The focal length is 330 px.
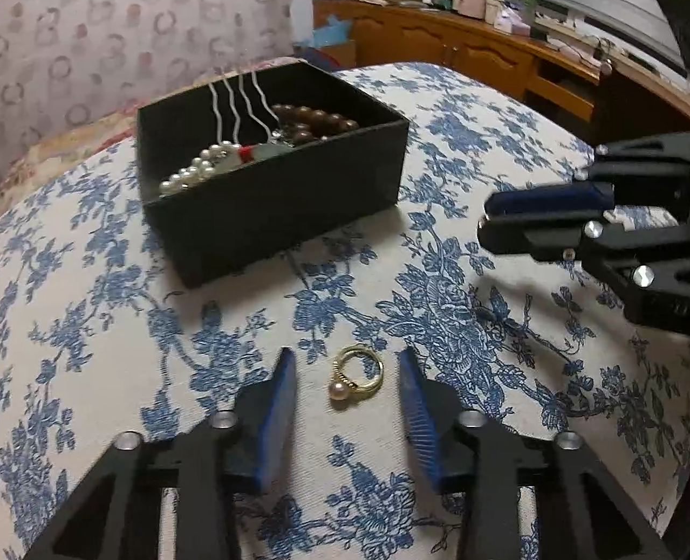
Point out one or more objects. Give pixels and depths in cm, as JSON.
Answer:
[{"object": "pearl", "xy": [355, 377], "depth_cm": 13.0}, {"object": "blue-flowered white cloth", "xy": [79, 317], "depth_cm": 14.0}]

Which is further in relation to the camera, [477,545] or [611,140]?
[611,140]

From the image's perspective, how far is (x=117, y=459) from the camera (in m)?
0.058

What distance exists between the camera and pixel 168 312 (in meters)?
0.146

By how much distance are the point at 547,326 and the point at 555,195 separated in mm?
66

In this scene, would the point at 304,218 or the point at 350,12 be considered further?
the point at 350,12

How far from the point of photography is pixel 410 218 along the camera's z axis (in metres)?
0.186

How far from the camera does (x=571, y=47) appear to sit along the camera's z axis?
95.2 centimetres

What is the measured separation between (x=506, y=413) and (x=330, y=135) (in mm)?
180

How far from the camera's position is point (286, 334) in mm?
141

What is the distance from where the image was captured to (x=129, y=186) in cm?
21.0

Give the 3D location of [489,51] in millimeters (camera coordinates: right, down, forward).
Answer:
(585, -929, 1022)

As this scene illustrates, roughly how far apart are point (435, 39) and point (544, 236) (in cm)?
155.6

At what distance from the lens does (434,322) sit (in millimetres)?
146

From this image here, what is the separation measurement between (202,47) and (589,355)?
2166 millimetres

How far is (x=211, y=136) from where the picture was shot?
0.209 m

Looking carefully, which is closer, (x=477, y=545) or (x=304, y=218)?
(x=477, y=545)

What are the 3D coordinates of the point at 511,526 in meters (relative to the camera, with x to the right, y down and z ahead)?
(0.031, 0.046, 0.043)
